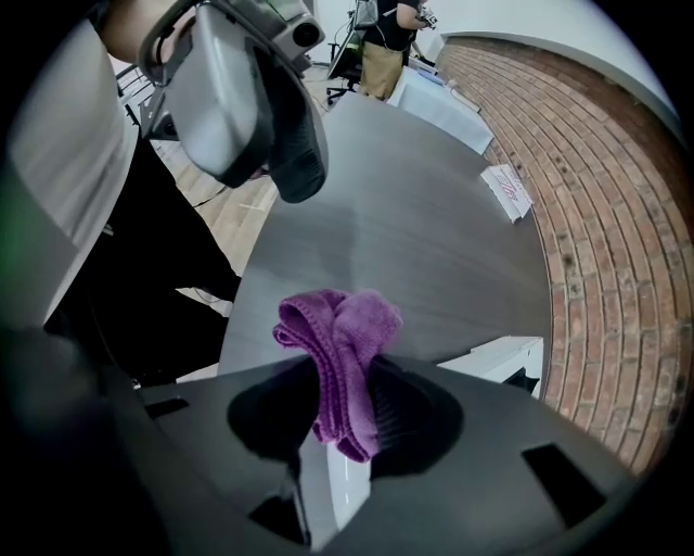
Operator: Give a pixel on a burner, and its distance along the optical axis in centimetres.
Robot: I don't see the burner anywhere in the frame.
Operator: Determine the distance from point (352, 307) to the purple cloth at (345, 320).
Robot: 1.0 cm
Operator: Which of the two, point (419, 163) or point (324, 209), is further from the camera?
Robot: point (419, 163)
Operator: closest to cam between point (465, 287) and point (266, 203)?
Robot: point (465, 287)
